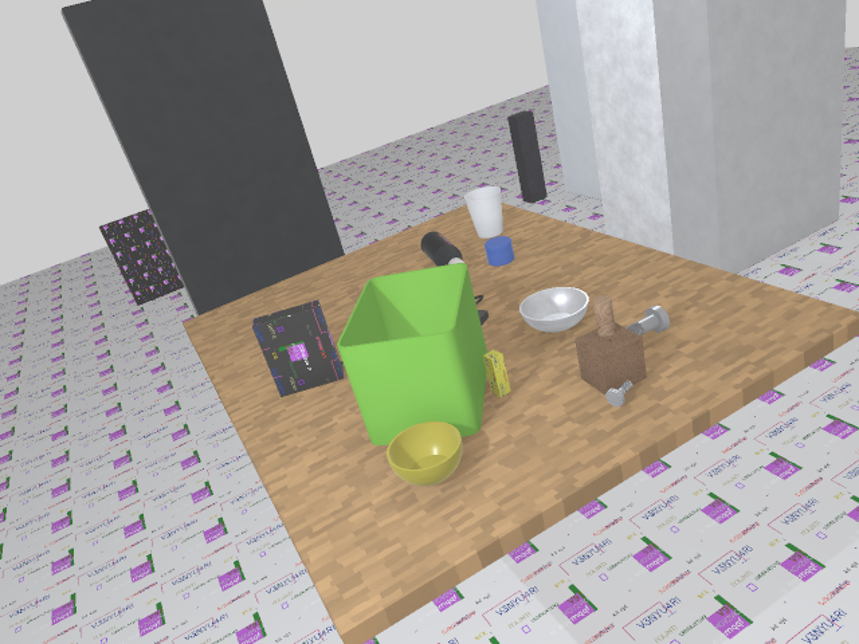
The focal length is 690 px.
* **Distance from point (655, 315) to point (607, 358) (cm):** 16
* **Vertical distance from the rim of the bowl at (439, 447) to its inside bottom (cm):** 4
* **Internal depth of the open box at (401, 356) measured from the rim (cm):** 15
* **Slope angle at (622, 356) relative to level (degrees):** 89
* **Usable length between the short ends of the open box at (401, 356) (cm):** 20
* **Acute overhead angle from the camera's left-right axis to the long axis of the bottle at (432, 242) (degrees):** 73
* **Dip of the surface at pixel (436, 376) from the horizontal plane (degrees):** 90
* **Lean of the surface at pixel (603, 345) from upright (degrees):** 89
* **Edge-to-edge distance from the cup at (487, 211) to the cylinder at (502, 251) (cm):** 10
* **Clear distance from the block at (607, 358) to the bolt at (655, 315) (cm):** 2
